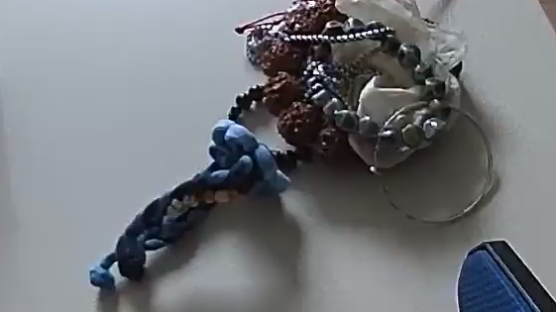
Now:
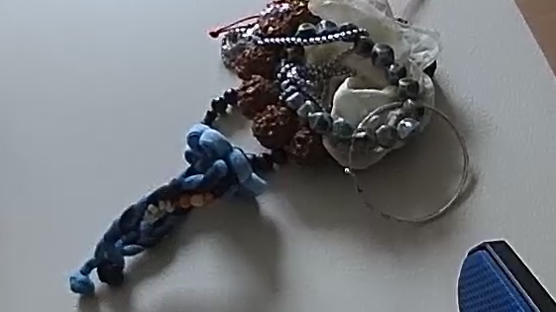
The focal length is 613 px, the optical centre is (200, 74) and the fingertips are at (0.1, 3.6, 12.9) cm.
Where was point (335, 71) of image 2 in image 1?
[361, 70]
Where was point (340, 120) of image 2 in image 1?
[366, 118]
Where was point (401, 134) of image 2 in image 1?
[427, 133]
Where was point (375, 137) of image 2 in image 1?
[400, 136]
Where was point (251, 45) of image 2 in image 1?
[277, 41]
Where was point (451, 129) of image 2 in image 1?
[476, 130]
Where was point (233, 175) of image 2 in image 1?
[258, 171]
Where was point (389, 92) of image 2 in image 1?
[416, 92]
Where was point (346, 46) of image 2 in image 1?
[373, 44]
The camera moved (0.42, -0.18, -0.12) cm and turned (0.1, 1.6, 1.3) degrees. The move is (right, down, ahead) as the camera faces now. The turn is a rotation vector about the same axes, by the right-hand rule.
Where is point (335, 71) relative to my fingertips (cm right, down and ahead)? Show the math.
In image 1: (361, 70)
Lens distortion: small
Corrected for the turn = (361, 70) rotated by (-0.1, -1.6, -1.3) degrees = (343, 68)
Disparity in x = 343 - 335 = 8 px, too small to triangulate
Depth ≈ 26.5 cm
Right of the camera = (x - centre x) × depth / focal length = (335 - 200) × 26.5 / 613 = 5.8 cm
Down from the camera = (y - centre y) × depth / focal length = (71 - 74) × 26.5 / 613 = -0.1 cm
From the fingertips = (right, down, depth) - fingertips = (5.8, -0.1, 26.5) - (0.1, 3.6, 12.9) = (5.7, -3.7, 13.6) cm
If I closed now, would that point be between the fingertips? no
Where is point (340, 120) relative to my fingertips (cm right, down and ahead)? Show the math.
In image 1: (366, 118)
Lens distortion: small
Corrected for the turn = (366, 118) rotated by (-0.1, -1.6, -1.3) degrees = (349, 115)
Disparity in x = 349 - 340 = 9 px, too small to triangulate
Depth ≈ 24.0 cm
Right of the camera = (x - centre x) × depth / focal length = (340 - 200) × 24.0 / 613 = 5.5 cm
Down from the camera = (y - centre y) × depth / focal length = (120 - 74) × 24.0 / 613 = 1.8 cm
From the fingertips = (right, down, depth) - fingertips = (5.5, 1.8, 24.0) - (0.1, 3.6, 12.9) = (5.4, -1.8, 11.1) cm
If I closed now, would that point be between the fingertips? no
